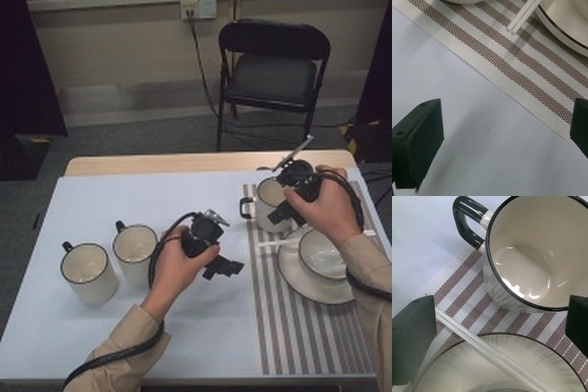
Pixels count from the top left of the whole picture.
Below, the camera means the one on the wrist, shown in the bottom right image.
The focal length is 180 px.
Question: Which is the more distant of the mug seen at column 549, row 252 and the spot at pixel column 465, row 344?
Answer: The mug seen at column 549, row 252, by depth.

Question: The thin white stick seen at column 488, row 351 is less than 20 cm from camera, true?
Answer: Yep.

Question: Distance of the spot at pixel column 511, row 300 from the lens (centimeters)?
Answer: 13.5 cm or so.

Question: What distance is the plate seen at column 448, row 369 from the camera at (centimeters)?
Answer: I'd say 18.5 cm.

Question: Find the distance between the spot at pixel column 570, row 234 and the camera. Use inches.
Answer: 6.2 in from the camera.

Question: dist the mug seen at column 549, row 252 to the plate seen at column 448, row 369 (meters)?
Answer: About 0.173 m, straight-line.

